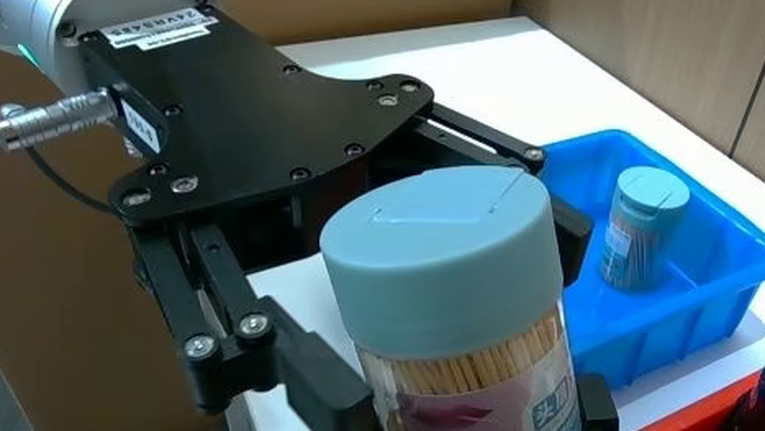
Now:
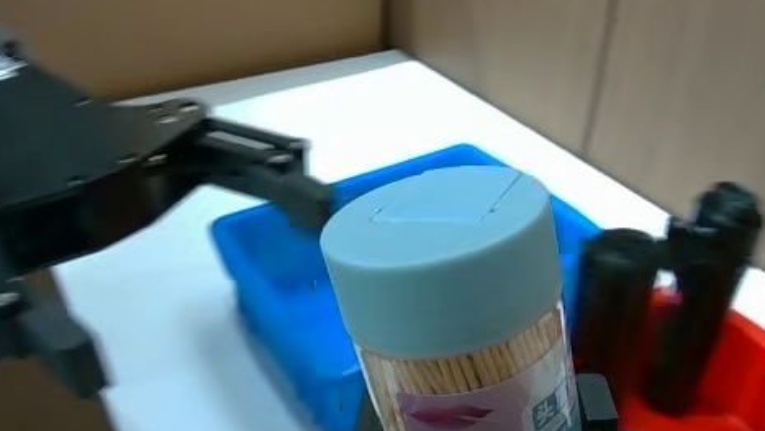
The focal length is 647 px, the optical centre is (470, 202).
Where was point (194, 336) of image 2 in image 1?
[326, 311]
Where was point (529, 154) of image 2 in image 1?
[672, 147]
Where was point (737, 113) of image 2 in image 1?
out of view
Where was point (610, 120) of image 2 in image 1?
out of view
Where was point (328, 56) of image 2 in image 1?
[457, 22]
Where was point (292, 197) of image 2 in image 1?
hidden
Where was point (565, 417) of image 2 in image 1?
on the gripper
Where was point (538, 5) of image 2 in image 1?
out of view
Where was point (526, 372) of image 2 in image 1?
on the gripper
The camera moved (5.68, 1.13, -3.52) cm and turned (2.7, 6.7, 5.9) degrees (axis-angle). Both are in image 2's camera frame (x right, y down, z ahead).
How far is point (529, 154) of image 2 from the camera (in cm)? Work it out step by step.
Same point in image 1: (672, 147)
Lens distortion: small
Without the rotation = (672, 147) rotated by (-2.7, -6.7, -5.9) degrees = (586, 163)
Parallax in x = 586 - 529 = 57 px
Pixels from centre = 586 - 470 = 116 px
Depth = (focal length · move right - pixels from centre · move ahead) / parallax = (647 · 5.68 - 116 · (-3.52)) / 57 = (3674.96 - (-408.32)) / 57 = 4083.28 / 57 = 71.6 cm
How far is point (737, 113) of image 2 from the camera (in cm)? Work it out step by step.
Same point in image 1: out of view, so can't triangulate
Depth ≈ 54.6 cm
